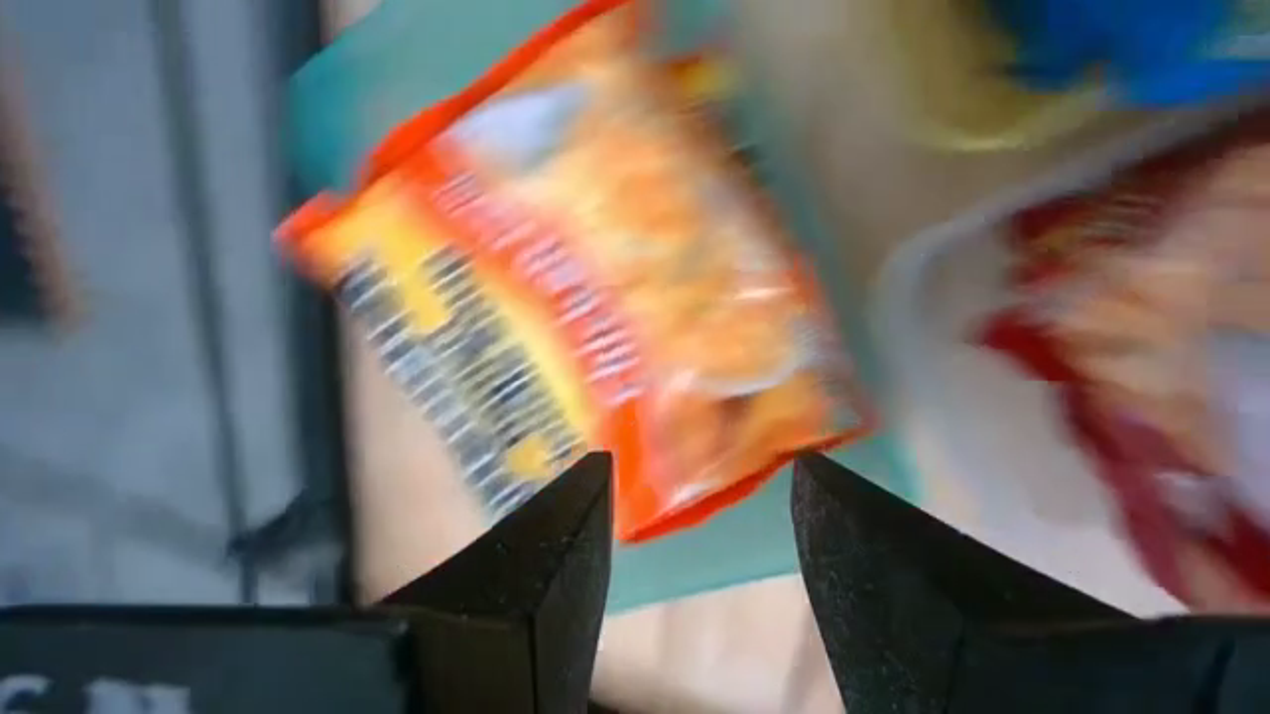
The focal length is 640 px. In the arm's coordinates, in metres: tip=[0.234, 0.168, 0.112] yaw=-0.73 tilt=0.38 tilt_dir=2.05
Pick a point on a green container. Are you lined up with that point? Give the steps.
Green container: at (739, 566)
Spot straight below the gripper: (759, 395)
Gap right in the picture ≈ -0.006 m
Gap up in the picture ≈ -0.054 m
Picture right, in the arm's axes = (cos(yaw), sin(yaw)) = (cos(-0.73), sin(-0.73)) = (0.745, -0.667)
Picture up, in the arm's axes = (-sin(yaw), cos(yaw)) = (0.667, 0.745)
Move = gap right * picture right + gap up * picture up = -0.006 * (0.745, -0.667) + (-0.054) * (0.667, 0.745) = (-0.040, -0.036) m
Target = tip + move = (0.234, 0.168) + (-0.040, -0.036) = (0.194, 0.132) m
Length of the move = sqrt((-0.040)^2 + (-0.036)^2) = 0.054 m
Lined up (within 0.02 m)? 0.054 >= 0.02, so no
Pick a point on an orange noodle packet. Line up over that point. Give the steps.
Orange noodle packet: at (576, 298)
Spot straight below the gripper: (759, 395)
Gap right in the picture ≈ -0.044 m
Gap up in the picture ≈ 0.024 m
Picture right, in the arm's axes = (cos(yaw), sin(yaw)) = (cos(-0.73), sin(-0.73)) = (0.745, -0.667)
Picture up, in the arm's axes = (-sin(yaw), cos(yaw)) = (0.667, 0.745)
Move = gap right * picture right + gap up * picture up = -0.044 * (0.745, -0.667) + 0.024 * (0.667, 0.745) = (-0.017, 0.047) m
Target = tip + move = (0.234, 0.168) + (-0.017, 0.047) = (0.217, 0.215) m
Length of the move = sqrt((-0.017)^2 + 0.047^2) = 0.050 m
Lined up already (within 0.02 m)? 0.050 >= 0.02, so no
